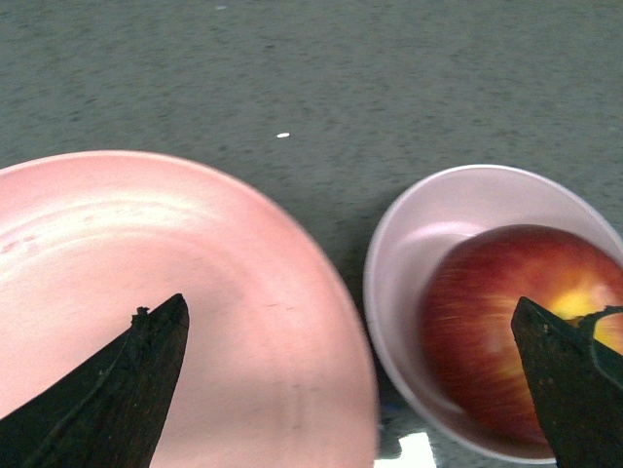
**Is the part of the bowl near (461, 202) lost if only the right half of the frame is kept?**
No.

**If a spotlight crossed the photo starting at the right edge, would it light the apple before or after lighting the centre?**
Before.

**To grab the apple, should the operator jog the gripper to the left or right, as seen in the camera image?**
Right.

